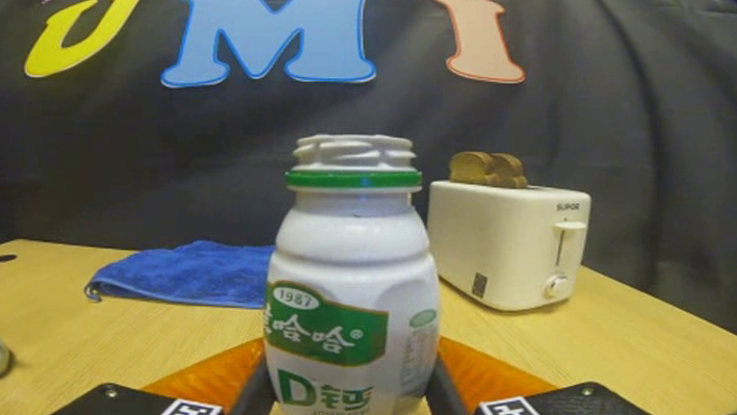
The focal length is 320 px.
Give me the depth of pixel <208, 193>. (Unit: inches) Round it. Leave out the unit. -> 18
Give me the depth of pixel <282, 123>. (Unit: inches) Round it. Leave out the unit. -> 18
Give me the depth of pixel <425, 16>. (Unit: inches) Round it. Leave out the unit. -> 18
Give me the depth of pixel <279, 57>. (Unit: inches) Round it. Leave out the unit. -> 17
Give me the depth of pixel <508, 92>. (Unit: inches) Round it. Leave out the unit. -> 20
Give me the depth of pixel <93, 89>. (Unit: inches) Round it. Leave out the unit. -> 14
